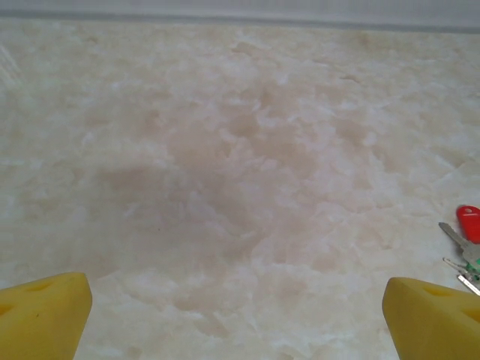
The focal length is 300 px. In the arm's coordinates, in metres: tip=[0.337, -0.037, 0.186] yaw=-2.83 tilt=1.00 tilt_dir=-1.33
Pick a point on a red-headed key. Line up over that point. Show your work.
Red-headed key: pixel (467, 214)
Where the gripper would land: (214, 332)
Offset right in the image ~ 0.263 m
Offset up in the image ~ 0.114 m
Image right, in the arm's axes = (cos(yaw), sin(yaw)) = (cos(-2.83), sin(-2.83)) = (-0.952, -0.307)
Image up, in the arm's axes = (-sin(yaw), cos(yaw)) = (0.307, -0.952)
Move = offset right * image right + offset up * image up = 0.263 * (-0.952, -0.307) + 0.114 * (0.307, -0.952) = (-0.215, -0.189) m
New position = tip + move = (0.337, -0.037) + (-0.215, -0.189) = (0.122, -0.226) m
Distance to move = sqrt((-0.215)**2 + (-0.189)**2) = 0.286 m
Lined up before moving (within 0.02 m)? 0.286 >= 0.02, so no
